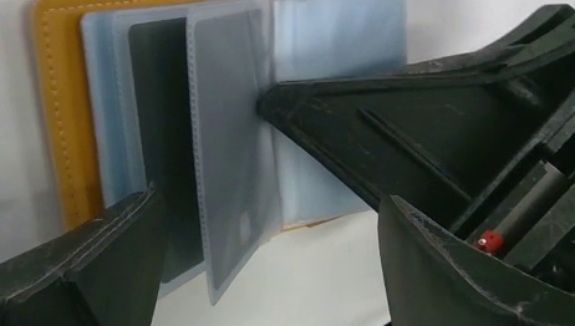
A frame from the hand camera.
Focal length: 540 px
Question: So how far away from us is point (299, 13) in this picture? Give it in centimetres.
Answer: 20.3

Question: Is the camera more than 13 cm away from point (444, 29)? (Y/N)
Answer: Y

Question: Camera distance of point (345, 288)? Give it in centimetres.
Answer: 28.3

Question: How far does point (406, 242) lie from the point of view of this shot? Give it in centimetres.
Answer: 11.2

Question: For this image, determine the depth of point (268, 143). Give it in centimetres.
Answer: 20.8

